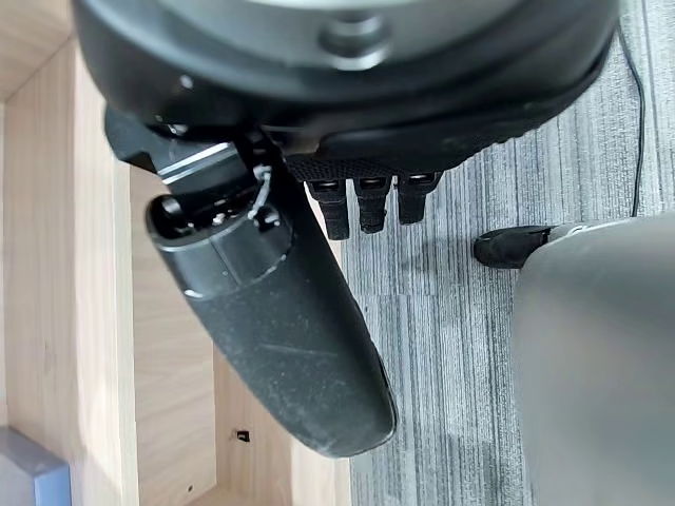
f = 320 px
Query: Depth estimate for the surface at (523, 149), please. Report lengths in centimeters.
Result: 54.8cm, roughly.
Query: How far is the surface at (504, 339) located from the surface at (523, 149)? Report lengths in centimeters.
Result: Roughly 33.3cm.
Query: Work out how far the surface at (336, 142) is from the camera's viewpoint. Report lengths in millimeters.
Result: It's roughly 60mm from the lens.
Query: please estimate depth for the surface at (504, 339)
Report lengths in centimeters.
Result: About 56.7cm.
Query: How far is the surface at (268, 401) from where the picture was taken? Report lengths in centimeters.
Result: It's 8.9cm away.
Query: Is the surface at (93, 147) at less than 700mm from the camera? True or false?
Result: true
